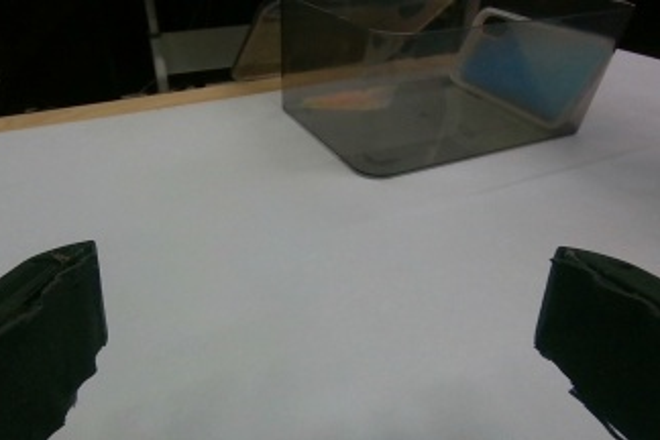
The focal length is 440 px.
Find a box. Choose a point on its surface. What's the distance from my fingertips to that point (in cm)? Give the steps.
Where the fingertips would meet: at (319, 270), depth ≈ 11.2 cm
Box: at (441, 104), depth ≈ 29.6 cm
Ahead = object depth − fingertip depth = 29.6 − 11.2 = 18.4 cm
Right of the fingertips ≈ 10.0 cm
Down from the fingertips ≈ -10.0 cm
Total distance = √(ahead² + right² + down²) = √(18.4² + 10.0² + (-10.0)²) = 23.2 cm
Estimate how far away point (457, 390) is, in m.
0.182
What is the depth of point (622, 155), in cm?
34.7
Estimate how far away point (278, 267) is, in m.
0.242
